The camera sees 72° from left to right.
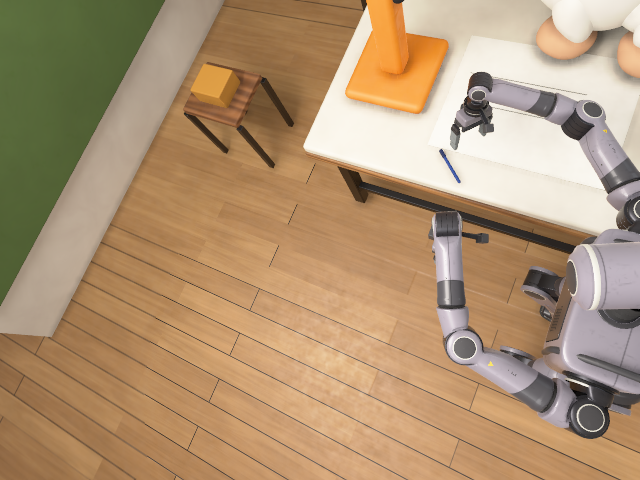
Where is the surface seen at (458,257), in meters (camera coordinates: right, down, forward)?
(0.325, 0.041, 1.038)

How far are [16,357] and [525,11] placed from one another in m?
3.277

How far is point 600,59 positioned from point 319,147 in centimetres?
103.1

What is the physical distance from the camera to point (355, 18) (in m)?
2.750

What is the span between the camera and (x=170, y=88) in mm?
2912

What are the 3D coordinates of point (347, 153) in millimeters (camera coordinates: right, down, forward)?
(106, -333, 1702)

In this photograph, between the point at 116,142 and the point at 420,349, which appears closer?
the point at 420,349

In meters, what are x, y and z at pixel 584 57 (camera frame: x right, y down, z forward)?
(0.928, -0.640, 1.550)

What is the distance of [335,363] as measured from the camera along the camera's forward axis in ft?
7.255

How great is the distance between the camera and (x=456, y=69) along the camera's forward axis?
5.495ft

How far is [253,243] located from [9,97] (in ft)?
4.364

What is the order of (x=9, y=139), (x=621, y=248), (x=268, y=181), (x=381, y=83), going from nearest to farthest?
1. (x=621, y=248)
2. (x=381, y=83)
3. (x=9, y=139)
4. (x=268, y=181)

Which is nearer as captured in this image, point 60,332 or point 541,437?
point 541,437

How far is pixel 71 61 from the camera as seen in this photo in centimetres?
221.0

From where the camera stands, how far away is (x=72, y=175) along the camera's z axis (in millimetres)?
2479

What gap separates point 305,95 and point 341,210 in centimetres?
79.5

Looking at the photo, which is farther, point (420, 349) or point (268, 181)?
point (268, 181)

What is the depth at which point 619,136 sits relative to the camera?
1447 millimetres

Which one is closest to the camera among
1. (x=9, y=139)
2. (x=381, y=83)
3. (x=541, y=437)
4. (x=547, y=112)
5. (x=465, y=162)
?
(x=547, y=112)

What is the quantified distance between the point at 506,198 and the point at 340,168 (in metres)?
0.767

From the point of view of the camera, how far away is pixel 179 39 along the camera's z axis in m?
2.845

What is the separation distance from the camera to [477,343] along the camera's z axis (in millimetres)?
1015

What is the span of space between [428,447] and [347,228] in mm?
1127
